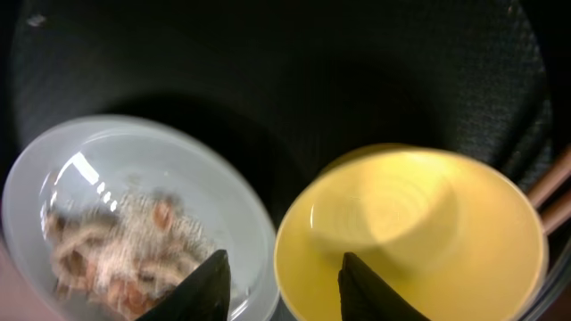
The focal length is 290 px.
**Question:** As seen in the photo, which lies farther from the camera: point (26, 221) or point (539, 272)?
**Answer:** Point (26, 221).

**Question:** If I'm looking through this camera, how far away is point (185, 252)? Use mm.
**Answer:** Approximately 196 mm.

**Question:** I'd like the distance from the camera to point (136, 207). Use mm.
**Answer:** Approximately 190 mm.

**Question:** Work out how far point (371, 163) is from the camera's viewpoint. Use mm.
**Answer:** Approximately 165 mm.

**Question:** Camera-to-point (402, 295) range? Use mm.
**Answer:** Approximately 183 mm.

**Question:** Give me the depth of point (455, 289). Use mm.
**Answer:** Approximately 164 mm.

**Question:** How far is point (136, 207) to point (371, 163)? Use mm.
**Answer:** Approximately 153 mm.

